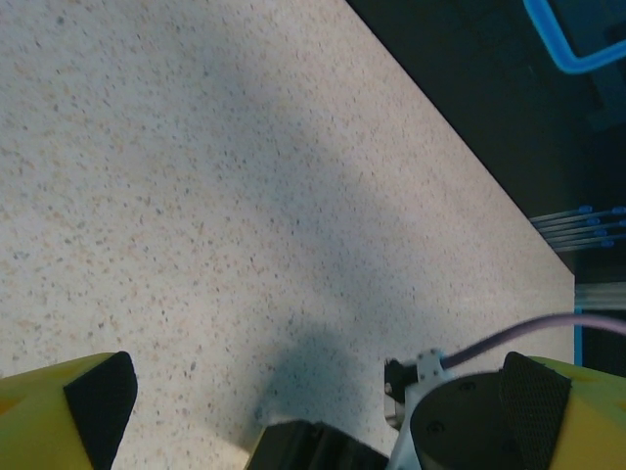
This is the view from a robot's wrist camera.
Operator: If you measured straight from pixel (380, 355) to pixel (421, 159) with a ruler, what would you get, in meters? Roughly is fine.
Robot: That's roughly 0.24 m.
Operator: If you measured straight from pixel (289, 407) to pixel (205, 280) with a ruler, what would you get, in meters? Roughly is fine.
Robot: That's roughly 0.12 m.
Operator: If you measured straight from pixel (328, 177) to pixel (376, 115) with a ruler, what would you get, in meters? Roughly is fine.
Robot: That's roughly 0.12 m.
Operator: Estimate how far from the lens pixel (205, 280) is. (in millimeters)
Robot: It's 269 mm away.
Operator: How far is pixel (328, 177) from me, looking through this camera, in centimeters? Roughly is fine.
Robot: Pixel (328, 177) sits about 36 cm away.
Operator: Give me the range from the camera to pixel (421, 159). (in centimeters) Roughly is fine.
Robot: 47 cm or so.
